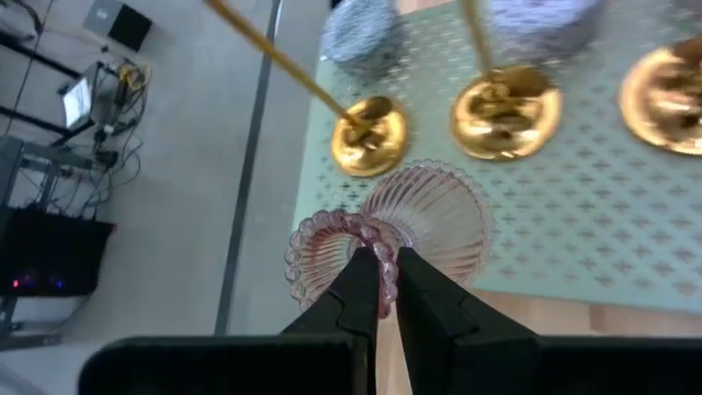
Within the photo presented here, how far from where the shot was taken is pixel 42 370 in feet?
7.721

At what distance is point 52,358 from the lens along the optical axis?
2337mm

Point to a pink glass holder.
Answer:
(377,237)

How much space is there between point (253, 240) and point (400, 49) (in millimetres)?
1536

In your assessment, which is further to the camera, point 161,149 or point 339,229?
point 161,149

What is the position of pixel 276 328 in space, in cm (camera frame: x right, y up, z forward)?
(-33.1, -55.0, 152.5)

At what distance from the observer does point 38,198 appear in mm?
2518

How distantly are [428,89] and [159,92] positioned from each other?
8.697 ft

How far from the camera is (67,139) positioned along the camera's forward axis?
274.5cm

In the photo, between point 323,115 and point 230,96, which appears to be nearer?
point 323,115

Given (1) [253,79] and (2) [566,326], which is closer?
(2) [566,326]

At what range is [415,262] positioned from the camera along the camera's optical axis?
0.305ft

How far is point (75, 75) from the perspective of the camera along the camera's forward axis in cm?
278.6

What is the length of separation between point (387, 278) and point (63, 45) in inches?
169.12

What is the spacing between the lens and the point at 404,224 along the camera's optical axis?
13.7cm

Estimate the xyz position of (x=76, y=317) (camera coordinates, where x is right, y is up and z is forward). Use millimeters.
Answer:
(-1829, -769, 2311)

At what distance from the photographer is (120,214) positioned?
7.693ft

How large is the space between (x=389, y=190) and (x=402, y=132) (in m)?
0.129
